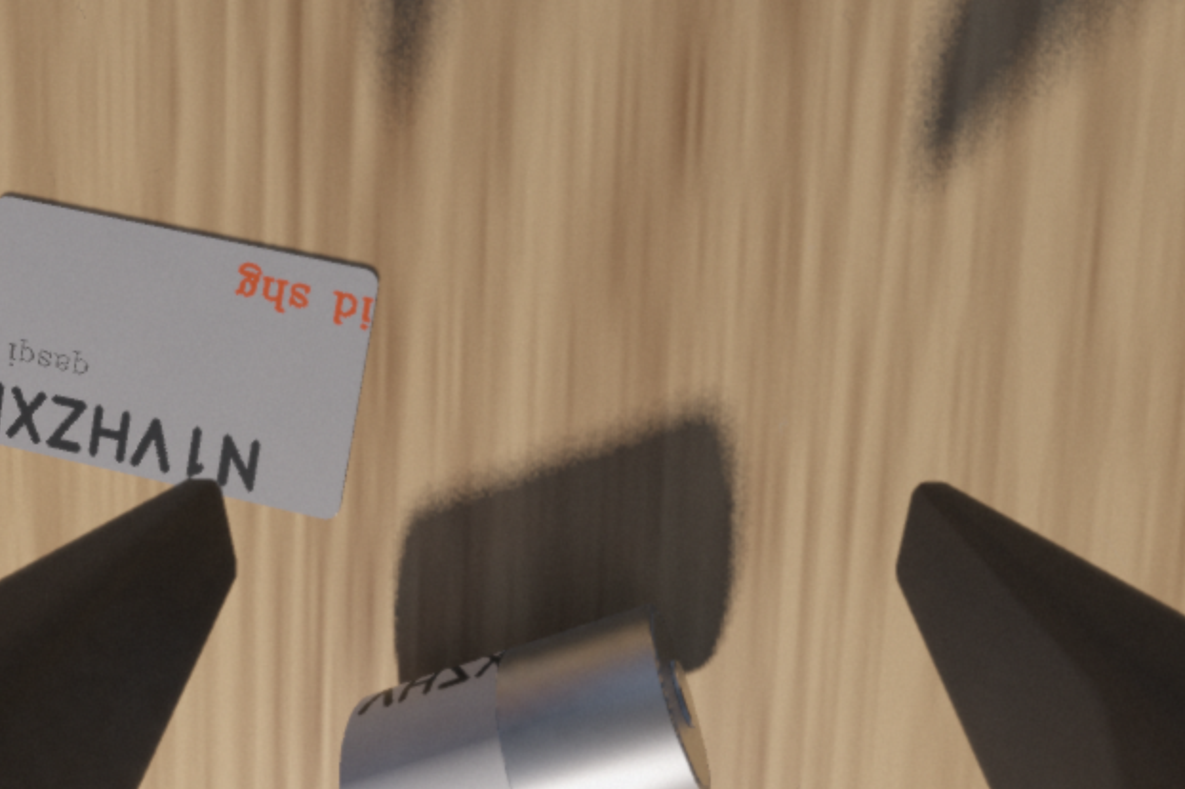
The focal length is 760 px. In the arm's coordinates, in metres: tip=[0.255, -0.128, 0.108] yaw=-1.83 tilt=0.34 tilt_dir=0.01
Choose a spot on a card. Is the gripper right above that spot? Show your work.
Card: pixel (170, 355)
Going straight down, the gripper lands at: (590, 440)
Offset right in the picture ≈ -0.089 m
Offset up in the picture ≈ 0.017 m
Picture right, in the arm's axes = (cos(yaw), sin(yaw)) = (cos(-1.83), sin(-1.83)) = (-0.256, -0.967)
Picture up, in the arm's axes = (-sin(yaw), cos(yaw)) = (0.967, -0.256)
Move = offset right × picture right + offset up × picture up = -0.089 × (-0.256, -0.967) + 0.017 × (0.967, -0.256) = (0.039, 0.082) m
Goal = tip + move = (0.255, -0.128) + (0.039, 0.082) = (0.294, -0.046) m
Length of the move = √(0.039² + 0.082²) = 0.091 m
Lined up (within 0.02 m)? 0.091 ≥ 0.02, so no
